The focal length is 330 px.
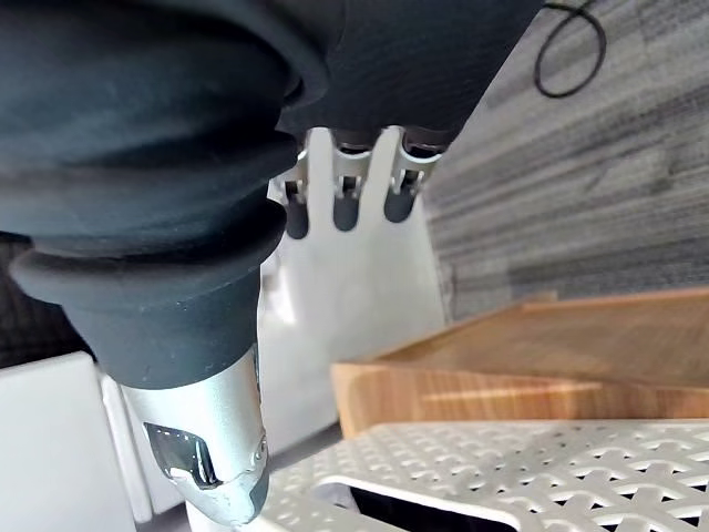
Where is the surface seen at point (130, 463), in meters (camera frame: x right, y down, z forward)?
(-0.201, 0.173, 0.315)

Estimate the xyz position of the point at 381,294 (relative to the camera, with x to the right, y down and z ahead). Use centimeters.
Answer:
(6.2, 2.5, 56.3)

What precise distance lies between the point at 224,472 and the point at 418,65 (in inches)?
4.17

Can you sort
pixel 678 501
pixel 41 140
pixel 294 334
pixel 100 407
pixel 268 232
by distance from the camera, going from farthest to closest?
pixel 294 334
pixel 100 407
pixel 678 501
pixel 268 232
pixel 41 140

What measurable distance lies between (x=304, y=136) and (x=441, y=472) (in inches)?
6.27

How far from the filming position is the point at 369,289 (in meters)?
0.545

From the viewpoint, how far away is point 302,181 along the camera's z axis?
163 millimetres

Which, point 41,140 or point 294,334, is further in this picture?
point 294,334

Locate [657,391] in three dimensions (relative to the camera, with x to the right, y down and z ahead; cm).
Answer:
(14.4, 5.2, 15.3)

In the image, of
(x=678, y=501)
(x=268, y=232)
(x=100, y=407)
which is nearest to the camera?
(x=268, y=232)

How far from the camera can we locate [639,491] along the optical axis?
11.0 centimetres

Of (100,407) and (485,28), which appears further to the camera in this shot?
(100,407)

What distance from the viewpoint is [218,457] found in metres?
0.070

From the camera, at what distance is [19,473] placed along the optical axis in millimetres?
271

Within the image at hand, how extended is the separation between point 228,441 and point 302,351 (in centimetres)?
38.4

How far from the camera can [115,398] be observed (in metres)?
0.318

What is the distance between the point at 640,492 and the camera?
11.0cm

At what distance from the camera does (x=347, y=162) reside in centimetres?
16.0

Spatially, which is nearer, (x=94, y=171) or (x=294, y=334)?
(x=94, y=171)

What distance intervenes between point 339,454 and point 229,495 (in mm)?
144

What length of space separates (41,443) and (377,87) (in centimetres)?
37.9

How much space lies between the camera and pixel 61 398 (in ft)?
0.973

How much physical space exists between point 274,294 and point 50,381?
0.229 meters
